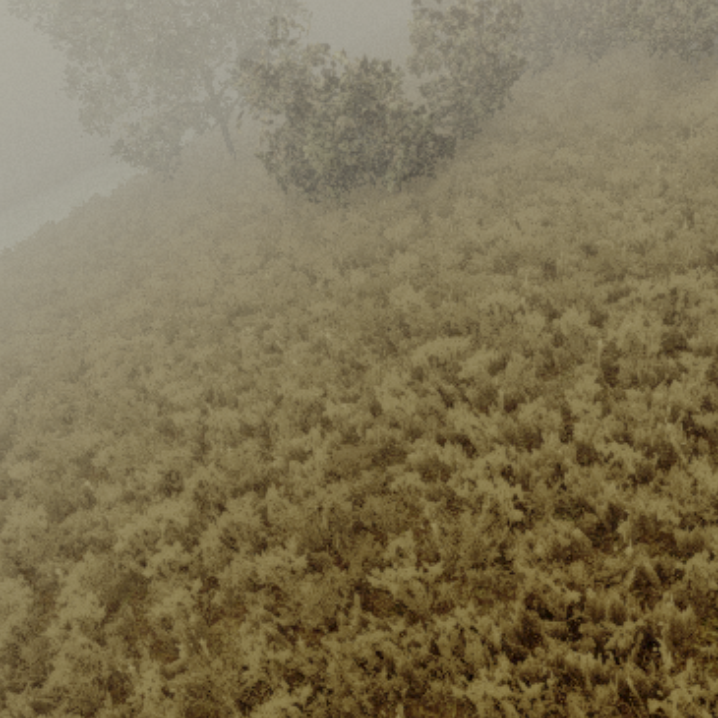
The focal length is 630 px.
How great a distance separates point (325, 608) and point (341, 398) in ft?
12.0

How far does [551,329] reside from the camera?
886 centimetres

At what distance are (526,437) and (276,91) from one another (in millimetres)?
12564

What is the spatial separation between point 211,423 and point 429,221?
741 cm

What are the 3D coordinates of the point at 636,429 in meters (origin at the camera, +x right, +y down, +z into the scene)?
(2.75, 0.71, 6.54)

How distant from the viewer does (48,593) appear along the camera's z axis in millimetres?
7625

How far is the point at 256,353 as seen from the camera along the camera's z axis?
436 inches

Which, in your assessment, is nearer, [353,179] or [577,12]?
[353,179]

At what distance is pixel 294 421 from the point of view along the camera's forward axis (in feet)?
27.6

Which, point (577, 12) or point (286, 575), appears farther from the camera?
point (577, 12)

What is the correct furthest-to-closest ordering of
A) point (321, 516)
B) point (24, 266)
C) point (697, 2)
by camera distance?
1. point (24, 266)
2. point (697, 2)
3. point (321, 516)

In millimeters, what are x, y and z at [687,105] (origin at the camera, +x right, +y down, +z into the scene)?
(7112, -5545, 14514)

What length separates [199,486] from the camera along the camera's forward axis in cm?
849

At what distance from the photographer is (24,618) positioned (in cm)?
681

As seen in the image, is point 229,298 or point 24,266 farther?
point 24,266

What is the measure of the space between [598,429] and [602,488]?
765 mm

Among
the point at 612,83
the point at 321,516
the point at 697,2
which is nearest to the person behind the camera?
the point at 321,516

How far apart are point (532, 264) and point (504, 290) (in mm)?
803

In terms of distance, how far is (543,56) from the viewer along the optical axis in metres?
21.6

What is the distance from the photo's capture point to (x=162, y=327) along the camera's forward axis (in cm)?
1280

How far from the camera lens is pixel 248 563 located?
611cm
